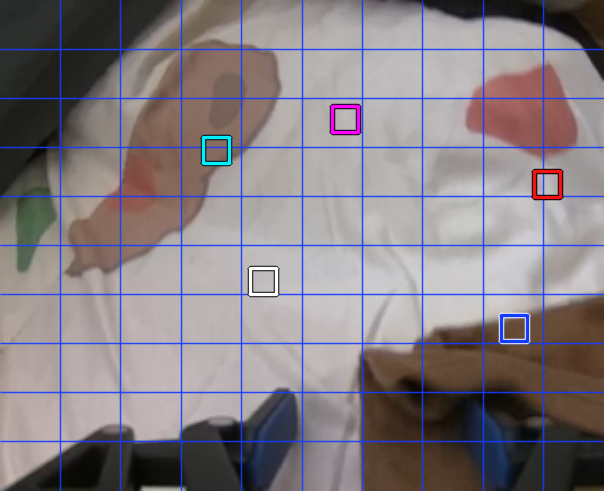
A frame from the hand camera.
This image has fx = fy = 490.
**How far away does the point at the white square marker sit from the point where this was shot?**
Somewhere near 19.8 centimeters.

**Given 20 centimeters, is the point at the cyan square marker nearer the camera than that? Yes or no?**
no

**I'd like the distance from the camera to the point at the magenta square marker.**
Depth: 22.2 centimeters.

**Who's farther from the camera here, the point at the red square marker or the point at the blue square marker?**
That's the point at the red square marker.

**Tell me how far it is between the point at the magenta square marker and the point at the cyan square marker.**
Around 6.5 centimeters.

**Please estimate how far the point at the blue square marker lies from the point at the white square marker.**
Looks like 10.0 centimeters.

